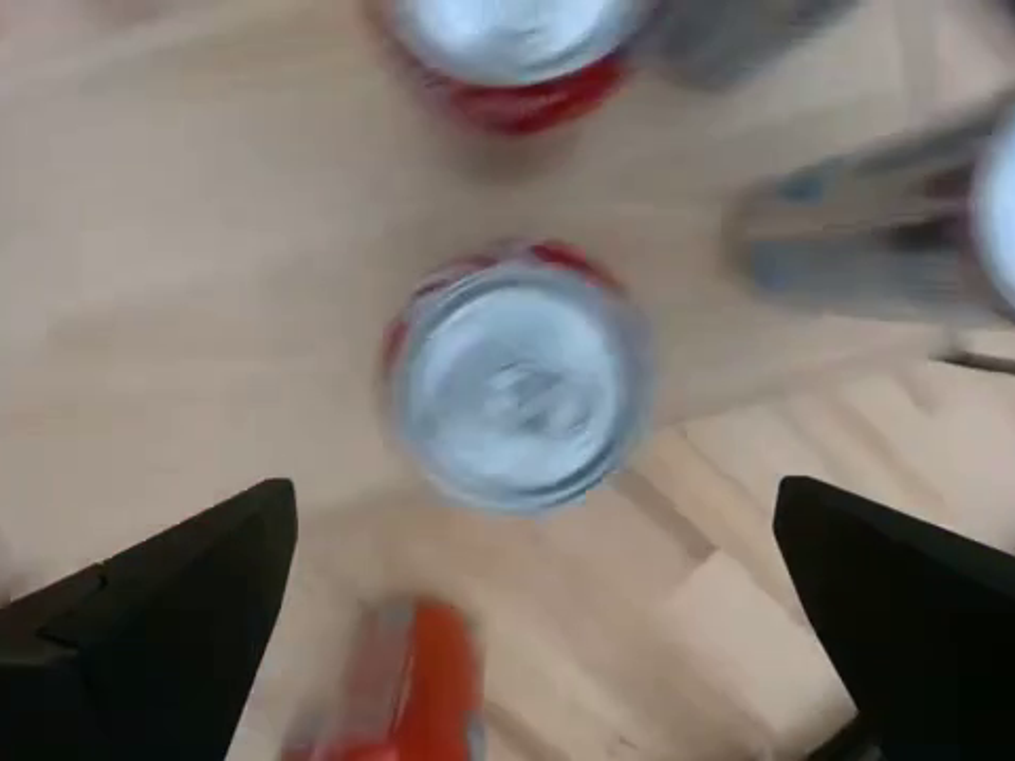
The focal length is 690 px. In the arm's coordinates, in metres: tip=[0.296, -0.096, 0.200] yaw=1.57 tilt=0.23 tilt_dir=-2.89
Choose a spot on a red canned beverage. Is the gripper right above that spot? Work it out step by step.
Red canned beverage: at (519, 362)
Spot straight below the gripper: (538, 444)
Offset right in the image ≈ -0.004 m
Offset up in the image ≈ 0.017 m
Image right, in the arm's axes = (cos(yaw), sin(yaw)) = (cos(1.57), sin(1.57)) = (0.001, 1.000)
Image up, in the arm's axes = (-sin(yaw), cos(yaw)) = (-1.000, 0.001)
Move = offset right × image right + offset up × image up = -0.004 × (0.001, 1.000) + 0.017 × (-1.000, 0.001) = (-0.017, -0.004) m
Target = tip + move = (0.296, -0.096) + (-0.017, -0.004) = (0.279, -0.100) m
Length of the move = √((-0.017)² + (-0.004)²) = 0.017 m
Lined up (within 0.02 m)? 0.017 < 0.02, so yes
